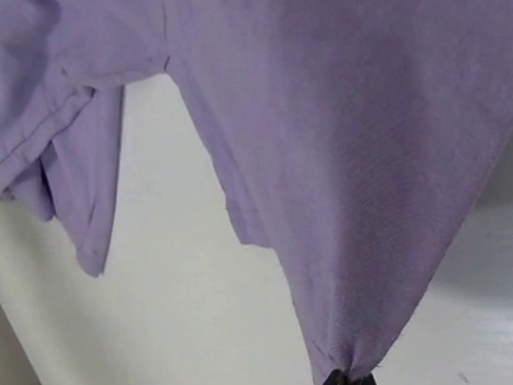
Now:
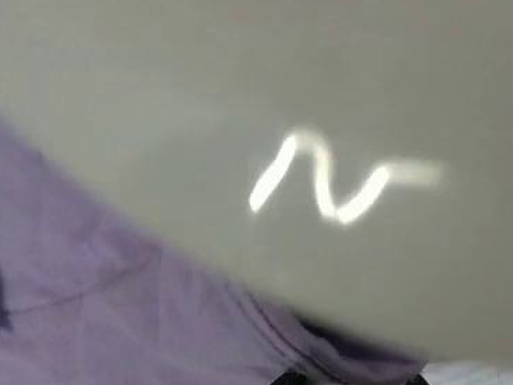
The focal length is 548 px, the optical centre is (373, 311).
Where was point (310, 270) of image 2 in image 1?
out of view
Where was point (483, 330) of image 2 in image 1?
out of view
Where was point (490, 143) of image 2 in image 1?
out of view
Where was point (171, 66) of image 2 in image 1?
out of view
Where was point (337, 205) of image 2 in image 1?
out of view
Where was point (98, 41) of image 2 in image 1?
out of view
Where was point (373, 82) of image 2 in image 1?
out of view
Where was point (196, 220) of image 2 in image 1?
out of view
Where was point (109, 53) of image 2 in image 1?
out of view
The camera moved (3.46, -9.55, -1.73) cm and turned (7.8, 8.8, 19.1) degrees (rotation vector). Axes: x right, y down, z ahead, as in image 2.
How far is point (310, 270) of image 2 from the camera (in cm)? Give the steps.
In image 1: out of view, so can't triangulate
Estimated depth ≈ 15.3 cm
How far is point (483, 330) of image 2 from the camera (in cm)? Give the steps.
In image 1: out of view, so can't triangulate
Estimated depth ≈ 14.4 cm
